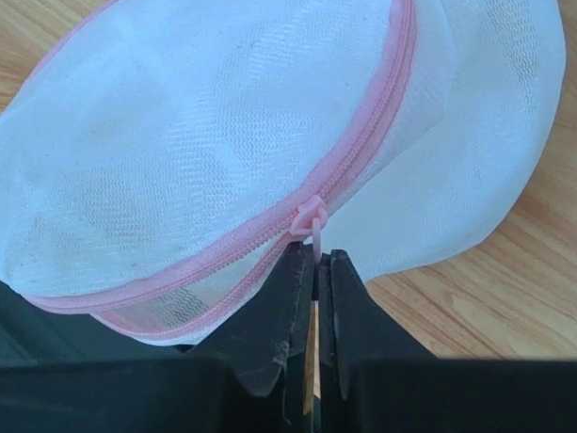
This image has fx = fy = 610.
the point at (149, 164) z-depth (inches) = 6.1
the point at (183, 287) depth from viewpoint (inches) = 5.9
the point at (250, 14) camera distance (inches) = 6.7
range to the point at (495, 254) (inches) = 9.6
range to the point at (299, 168) (inches) = 5.7
depth to the point at (89, 152) (inches) = 6.4
